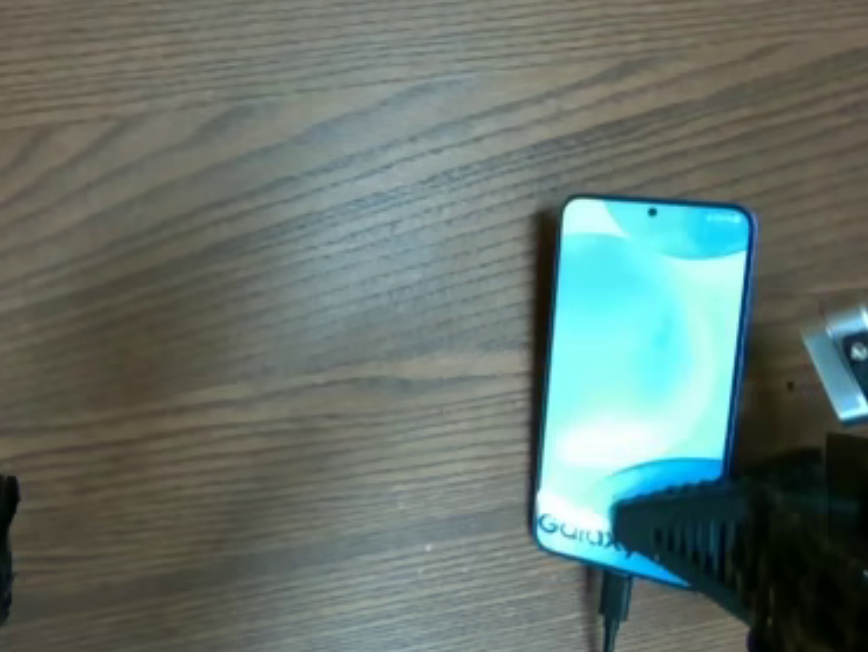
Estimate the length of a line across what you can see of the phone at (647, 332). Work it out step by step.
True size ≈ 16.0 cm
Opposite edges: (626, 573), (660, 199)
Apparent size = sqrt((660 - 626)^2 + (573 - 199)^2) = 376 px
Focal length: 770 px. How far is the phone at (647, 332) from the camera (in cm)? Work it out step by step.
Depth = focal length * true size / apparent size = 770 * 16.0 / 376 = 32.8 cm
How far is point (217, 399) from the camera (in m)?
0.323
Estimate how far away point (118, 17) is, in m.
0.322
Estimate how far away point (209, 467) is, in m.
0.322
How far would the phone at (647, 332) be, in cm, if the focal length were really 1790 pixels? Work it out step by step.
Depth = focal length * true size / apparent size = 1790 * 16.0 / 376 = 76.2 cm
